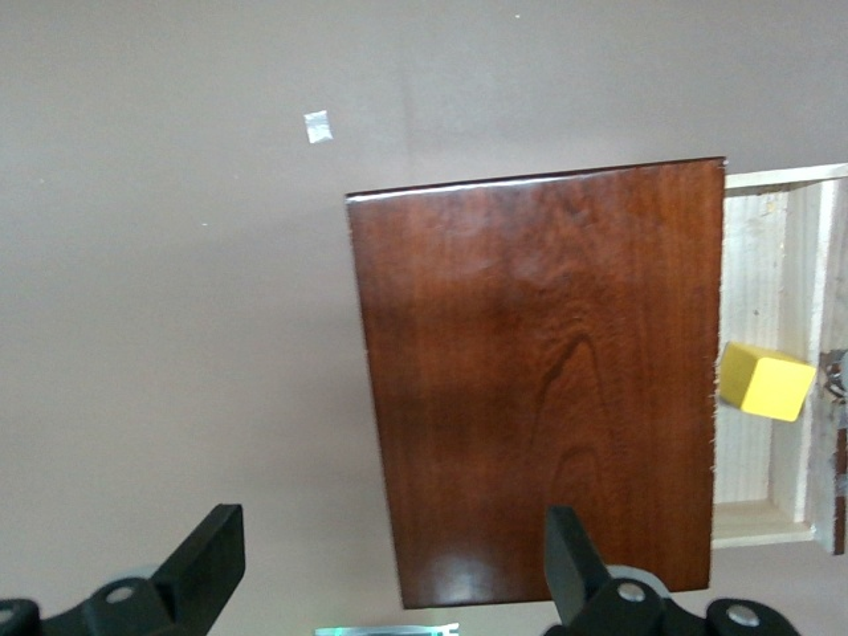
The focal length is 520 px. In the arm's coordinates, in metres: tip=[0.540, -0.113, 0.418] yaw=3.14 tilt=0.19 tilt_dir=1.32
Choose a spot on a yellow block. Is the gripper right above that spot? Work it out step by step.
Yellow block: pixel (766, 383)
Spot straight below the gripper: (427, 331)
Error right in the picture ≈ 0.272 m
Error up in the picture ≈ -0.060 m
Picture right, in the arm's axes = (cos(yaw), sin(yaw)) = (cos(3.14), sin(3.14)) = (-1.000, 0.002)
Picture up, in the arm's axes = (-sin(yaw), cos(yaw)) = (-0.002, -1.000)
Move = error right × picture right + error up × picture up = 0.272 × (-1.000, 0.002) + (-0.060) × (-0.002, -1.000) = (-0.272, 0.061) m
Target = tip + move = (0.540, -0.113) + (-0.272, 0.061) = (0.268, -0.052) m
Distance to move = √((-0.272)² + 0.061²) = 0.279 m
Lined up (within 0.02 m)? 0.279 ≥ 0.02, so no
